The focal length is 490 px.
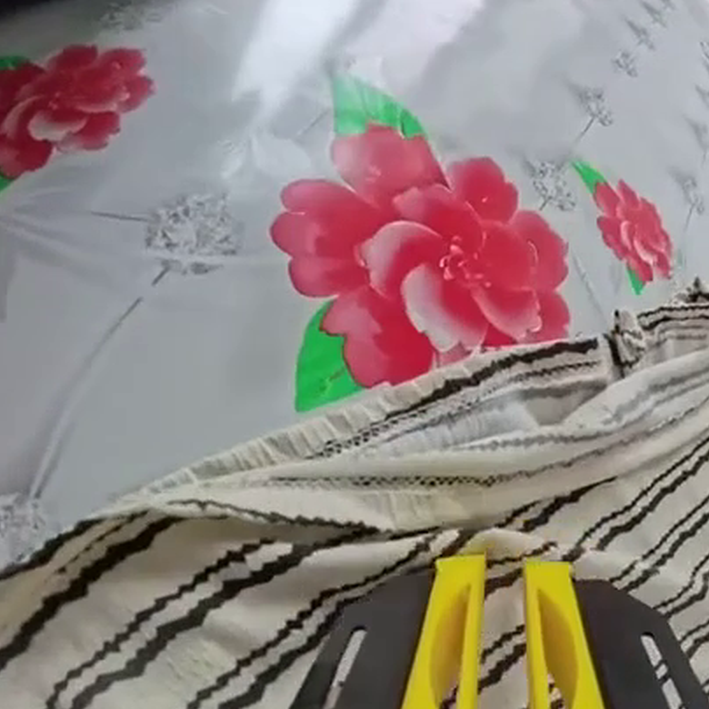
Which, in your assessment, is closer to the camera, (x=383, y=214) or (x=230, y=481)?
(x=230, y=481)

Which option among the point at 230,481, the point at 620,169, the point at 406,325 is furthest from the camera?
the point at 620,169

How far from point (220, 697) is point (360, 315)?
13.9 centimetres

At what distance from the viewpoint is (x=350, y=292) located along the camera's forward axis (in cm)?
19.7

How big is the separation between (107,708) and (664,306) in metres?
0.331

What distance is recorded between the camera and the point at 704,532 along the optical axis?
0.210 m

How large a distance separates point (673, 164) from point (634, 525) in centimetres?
33.3

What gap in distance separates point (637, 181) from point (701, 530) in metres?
0.251

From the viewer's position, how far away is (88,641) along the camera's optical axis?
11.9 centimetres

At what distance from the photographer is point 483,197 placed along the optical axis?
247mm

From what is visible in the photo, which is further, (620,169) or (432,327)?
(620,169)

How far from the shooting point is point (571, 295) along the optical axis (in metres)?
0.245

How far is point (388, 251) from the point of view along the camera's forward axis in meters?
0.212

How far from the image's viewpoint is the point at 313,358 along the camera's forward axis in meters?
0.180

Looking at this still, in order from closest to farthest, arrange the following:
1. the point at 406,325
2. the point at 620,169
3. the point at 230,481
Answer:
1. the point at 230,481
2. the point at 406,325
3. the point at 620,169

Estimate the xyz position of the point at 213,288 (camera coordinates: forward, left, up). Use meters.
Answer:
(0.176, 0.048, 0.024)

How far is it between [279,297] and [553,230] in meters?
0.156

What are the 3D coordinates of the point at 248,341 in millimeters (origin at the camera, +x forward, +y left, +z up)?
(172, 35, 6)

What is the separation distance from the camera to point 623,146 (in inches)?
13.20

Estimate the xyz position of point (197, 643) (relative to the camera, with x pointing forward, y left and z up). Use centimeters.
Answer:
(12.7, 5.1, -7.7)

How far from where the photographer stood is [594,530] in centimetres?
18.4

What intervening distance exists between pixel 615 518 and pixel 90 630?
209 millimetres
